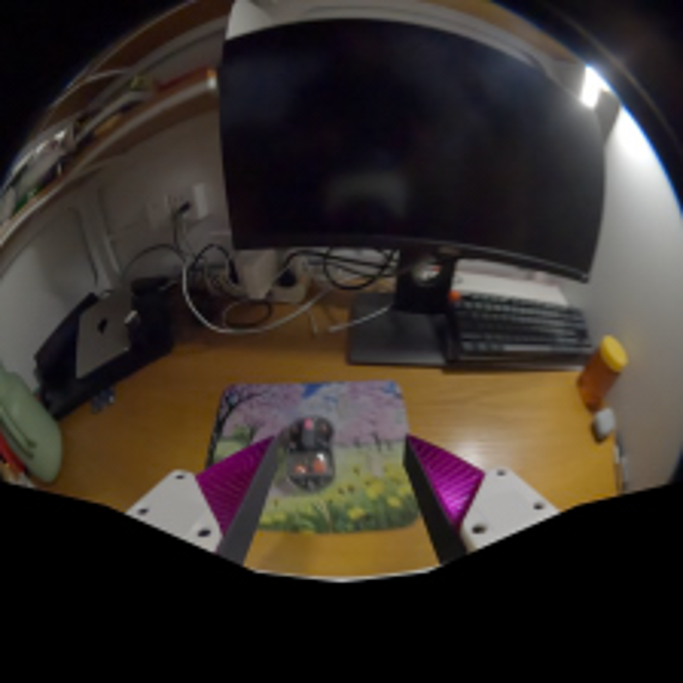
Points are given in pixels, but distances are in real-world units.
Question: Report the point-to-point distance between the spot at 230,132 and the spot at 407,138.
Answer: 20.5cm

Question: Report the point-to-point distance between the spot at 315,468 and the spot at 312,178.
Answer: 32.1cm

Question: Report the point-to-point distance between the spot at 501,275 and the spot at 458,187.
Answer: 37.6cm

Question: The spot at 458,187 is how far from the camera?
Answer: 25.1cm

